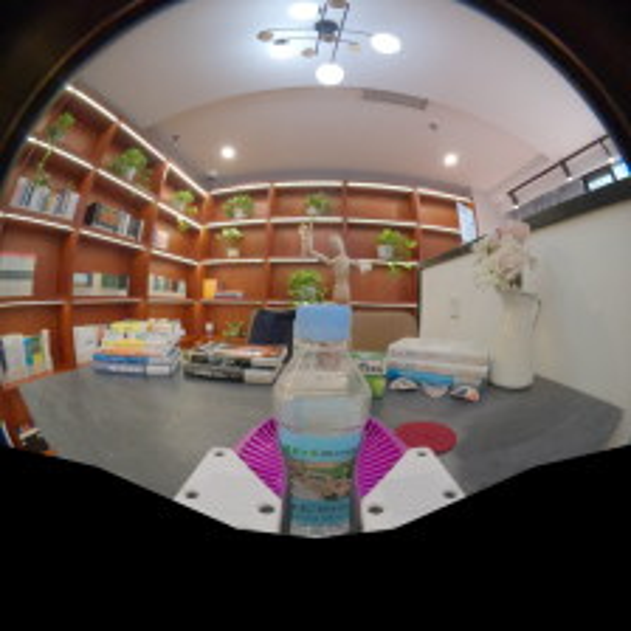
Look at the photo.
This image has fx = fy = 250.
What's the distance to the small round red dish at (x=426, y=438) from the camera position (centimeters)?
26.6
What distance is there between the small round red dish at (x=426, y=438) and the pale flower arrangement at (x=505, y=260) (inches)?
14.6
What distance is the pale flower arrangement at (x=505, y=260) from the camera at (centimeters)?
37.2
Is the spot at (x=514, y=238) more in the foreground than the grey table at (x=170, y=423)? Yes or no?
no
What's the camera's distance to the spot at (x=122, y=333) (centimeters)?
48.9
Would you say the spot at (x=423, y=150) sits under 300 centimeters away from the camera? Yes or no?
yes
